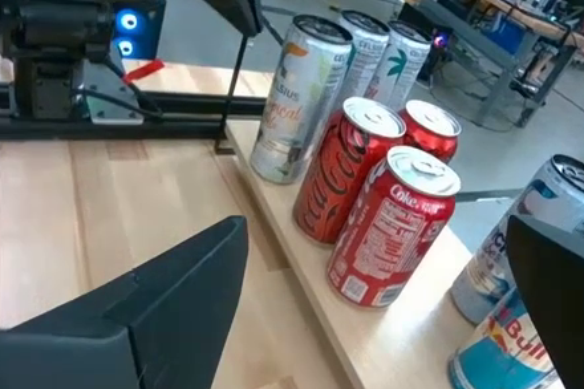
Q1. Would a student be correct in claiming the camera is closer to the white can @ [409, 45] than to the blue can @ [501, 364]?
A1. No

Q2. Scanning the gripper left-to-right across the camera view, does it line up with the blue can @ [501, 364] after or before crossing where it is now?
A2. After

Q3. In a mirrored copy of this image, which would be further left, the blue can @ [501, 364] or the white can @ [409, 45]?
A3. The blue can

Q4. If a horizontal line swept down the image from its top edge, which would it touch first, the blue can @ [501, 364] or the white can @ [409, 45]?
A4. The white can

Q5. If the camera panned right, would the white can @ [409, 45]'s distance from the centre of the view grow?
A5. No

